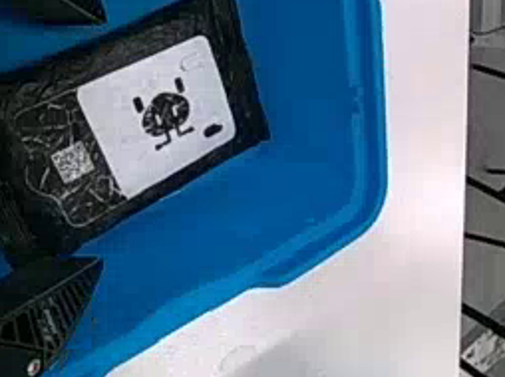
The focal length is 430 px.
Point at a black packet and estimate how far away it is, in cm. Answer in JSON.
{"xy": [8, 125], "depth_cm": 16.2}
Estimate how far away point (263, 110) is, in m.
0.246
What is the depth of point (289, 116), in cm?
23.9
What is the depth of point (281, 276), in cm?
19.9
